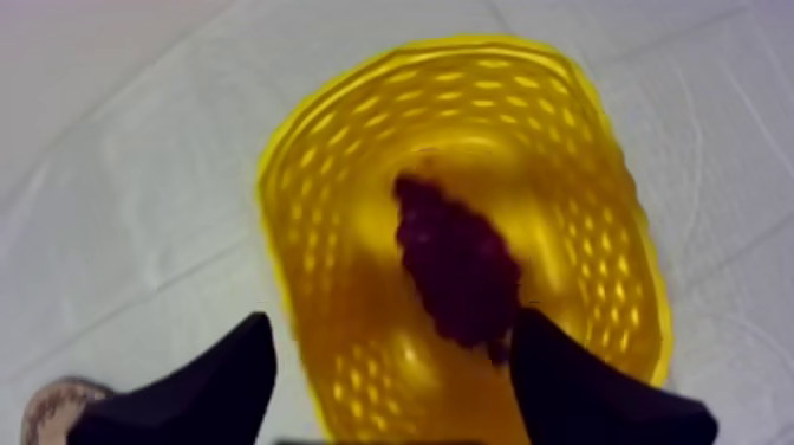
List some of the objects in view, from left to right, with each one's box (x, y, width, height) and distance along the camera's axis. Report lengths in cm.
1. yellow plastic basket: [258, 36, 414, 408]; 28.5 cm
2. purple grape bunch: [393, 174, 128, 191]; 29.1 cm

